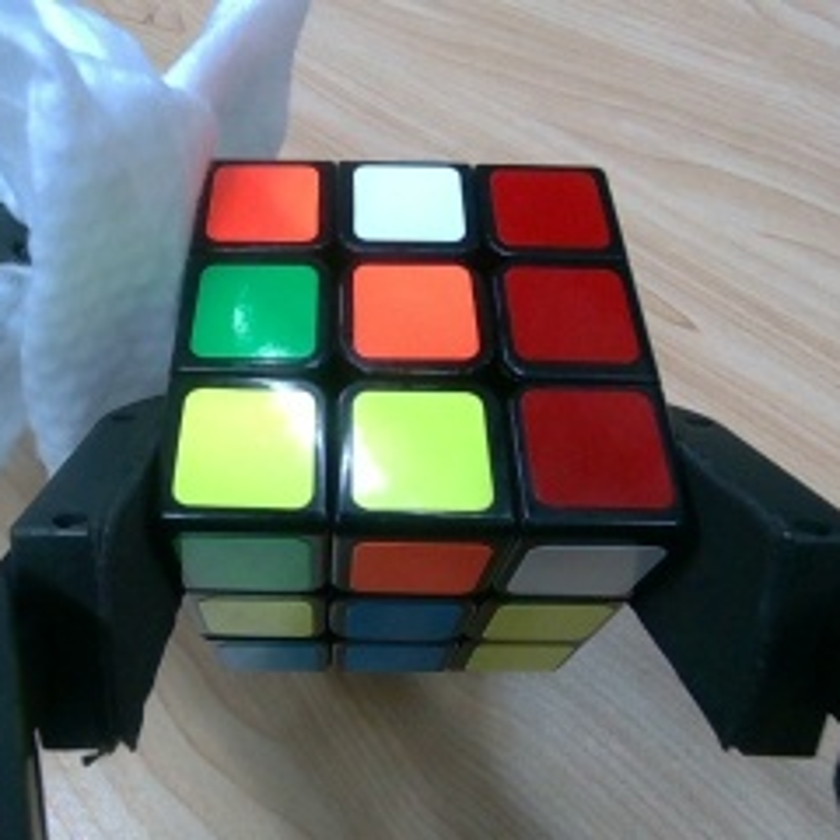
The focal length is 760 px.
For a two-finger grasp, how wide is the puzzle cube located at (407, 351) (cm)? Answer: 4.8 cm
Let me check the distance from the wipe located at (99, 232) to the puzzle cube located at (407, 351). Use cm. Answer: 3.9 cm
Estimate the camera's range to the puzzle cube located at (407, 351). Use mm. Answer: 77 mm
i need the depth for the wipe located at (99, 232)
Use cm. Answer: 8.8 cm
